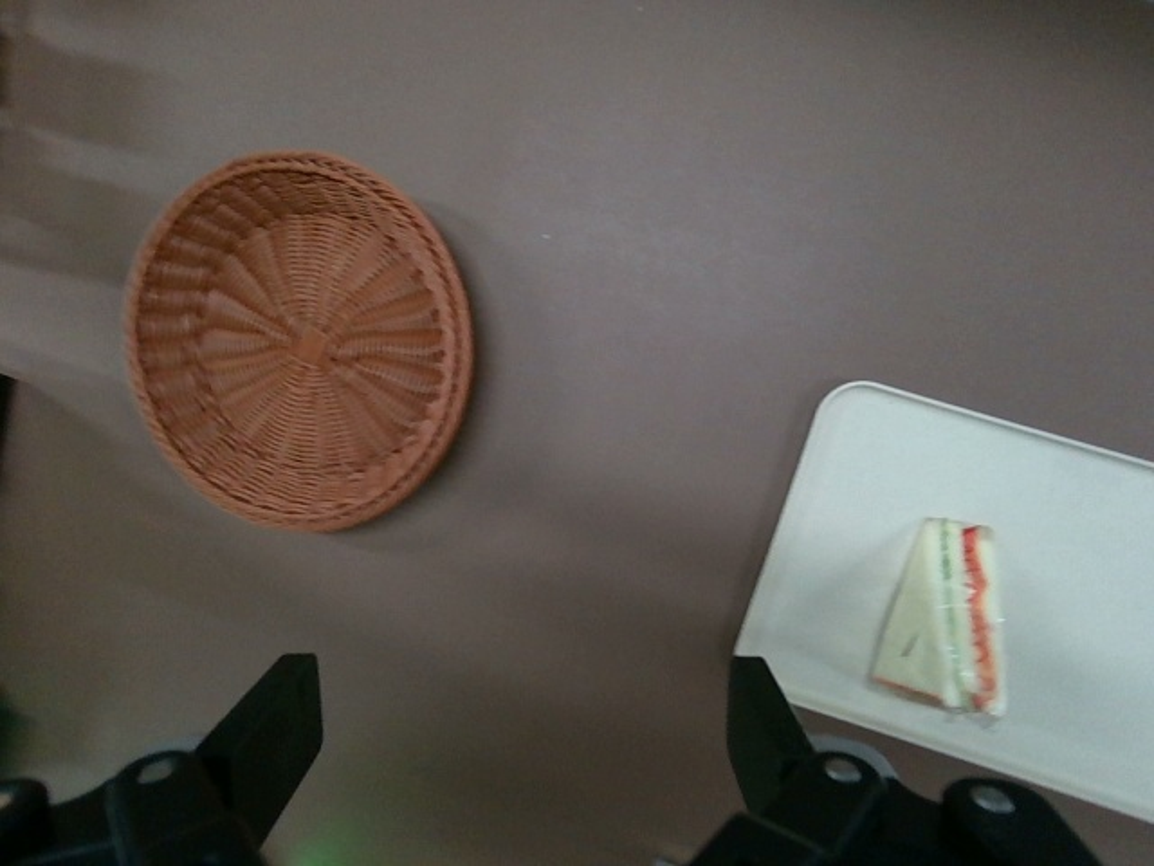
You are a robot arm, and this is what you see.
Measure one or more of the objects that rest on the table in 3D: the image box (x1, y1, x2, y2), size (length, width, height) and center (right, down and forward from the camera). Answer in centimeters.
brown wicker basket: [126, 153, 472, 530], [28.3, 28.2, 6.0], [-21.8, -6.9, 56.9] cm

